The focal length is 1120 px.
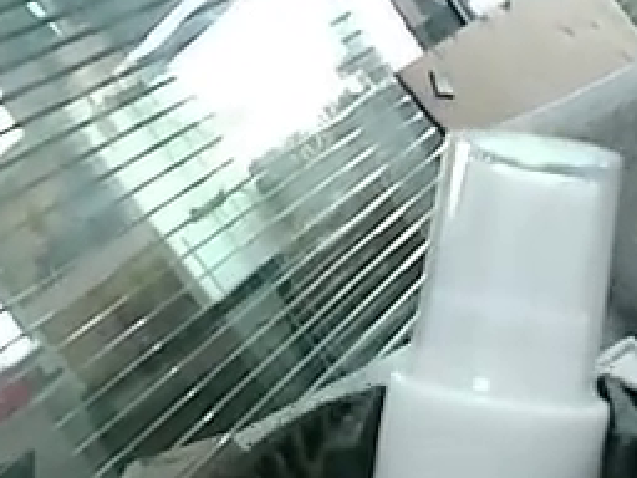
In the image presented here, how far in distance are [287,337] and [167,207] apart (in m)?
0.158

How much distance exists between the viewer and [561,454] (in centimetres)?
12.0

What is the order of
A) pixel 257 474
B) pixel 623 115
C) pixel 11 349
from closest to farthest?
pixel 257 474 → pixel 623 115 → pixel 11 349

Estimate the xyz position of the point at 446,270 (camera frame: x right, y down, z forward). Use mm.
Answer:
(15, 4, 130)

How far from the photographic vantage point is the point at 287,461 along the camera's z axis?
0.115m

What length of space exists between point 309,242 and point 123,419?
0.851 ft

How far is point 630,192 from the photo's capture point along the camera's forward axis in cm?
43.7

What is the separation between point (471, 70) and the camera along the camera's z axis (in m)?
1.229

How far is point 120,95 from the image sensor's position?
1.013 metres

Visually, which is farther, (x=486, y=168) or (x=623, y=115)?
(x=623, y=115)

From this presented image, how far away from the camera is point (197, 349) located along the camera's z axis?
0.992 meters

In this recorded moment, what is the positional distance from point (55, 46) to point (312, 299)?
1.029 feet

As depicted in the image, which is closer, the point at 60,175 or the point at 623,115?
the point at 623,115

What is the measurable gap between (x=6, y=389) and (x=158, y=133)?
0.264 m

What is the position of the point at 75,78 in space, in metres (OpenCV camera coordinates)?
(-0.198, -0.134, 0.988)

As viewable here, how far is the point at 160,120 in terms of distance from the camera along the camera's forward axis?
1.030m

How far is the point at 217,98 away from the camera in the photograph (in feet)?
3.527

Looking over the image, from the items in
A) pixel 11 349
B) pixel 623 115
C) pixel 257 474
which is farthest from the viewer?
pixel 11 349

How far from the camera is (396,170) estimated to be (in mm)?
1188

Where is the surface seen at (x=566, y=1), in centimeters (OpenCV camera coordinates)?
(30.7, -29.9, 138.0)

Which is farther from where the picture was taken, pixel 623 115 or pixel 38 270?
pixel 38 270

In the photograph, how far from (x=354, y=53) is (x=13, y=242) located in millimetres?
433

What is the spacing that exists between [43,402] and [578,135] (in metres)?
0.573
